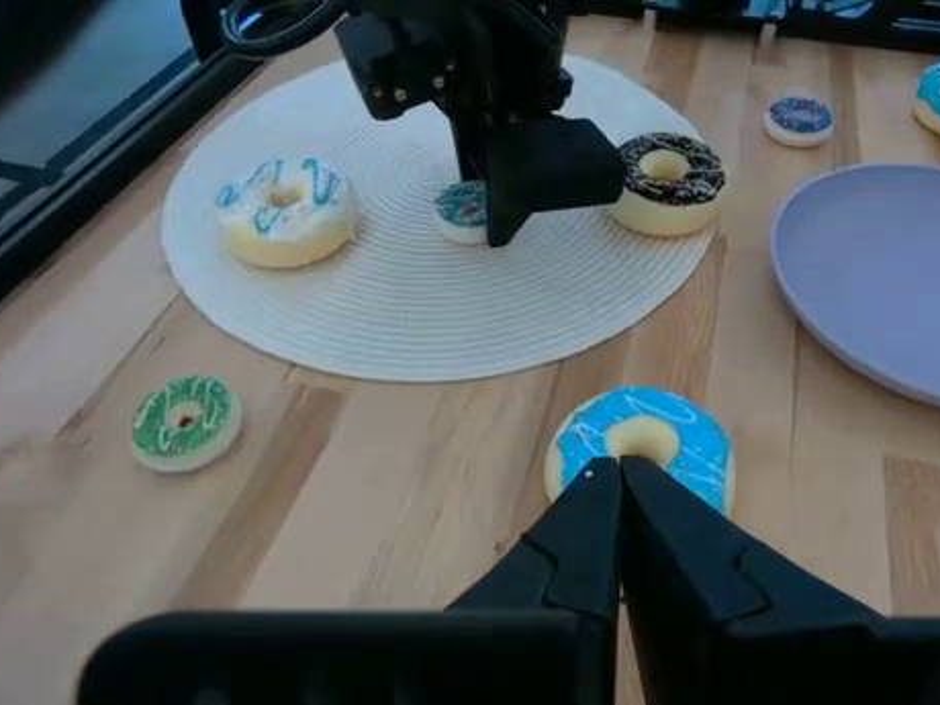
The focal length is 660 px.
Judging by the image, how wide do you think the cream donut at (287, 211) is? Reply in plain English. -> Width-wise, the cream donut at (287, 211) comes in at 78 mm.
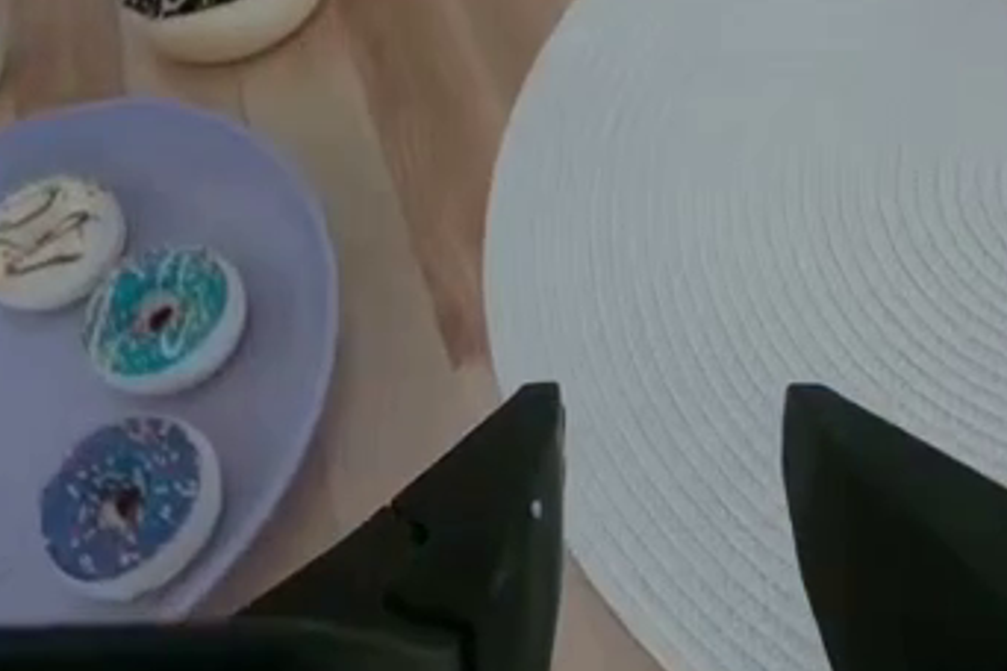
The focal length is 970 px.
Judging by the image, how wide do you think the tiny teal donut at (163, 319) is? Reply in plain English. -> Width-wise, the tiny teal donut at (163, 319) comes in at 49 mm.
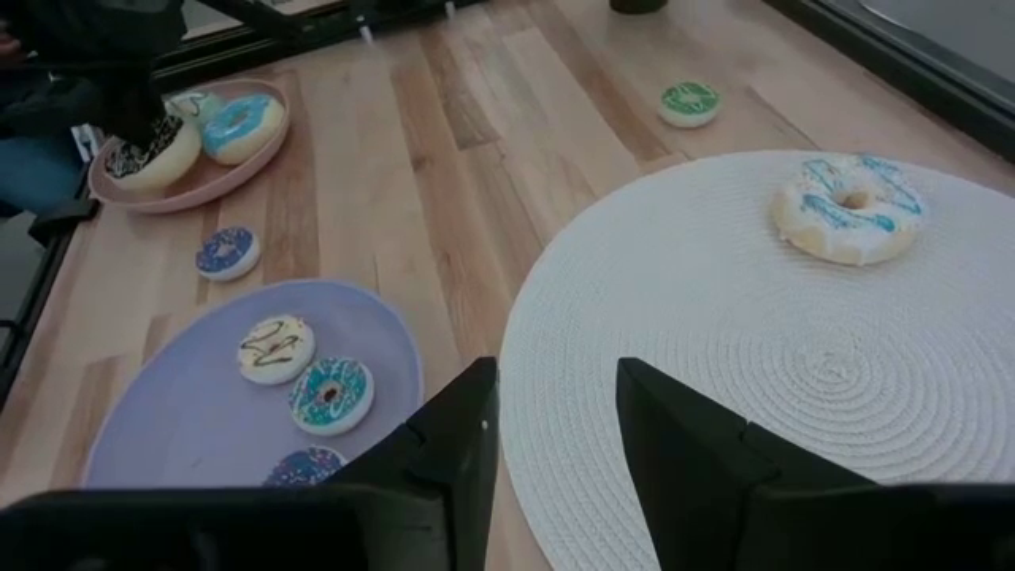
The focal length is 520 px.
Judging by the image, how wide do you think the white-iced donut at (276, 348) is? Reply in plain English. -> Width-wise, the white-iced donut at (276, 348) comes in at 46 mm.
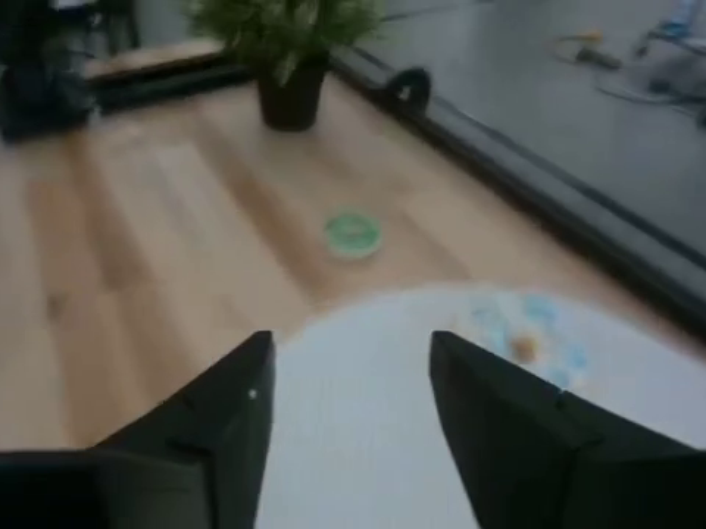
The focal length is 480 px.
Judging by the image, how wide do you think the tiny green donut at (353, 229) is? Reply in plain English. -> Width-wise, the tiny green donut at (353, 229) comes in at 47 mm.
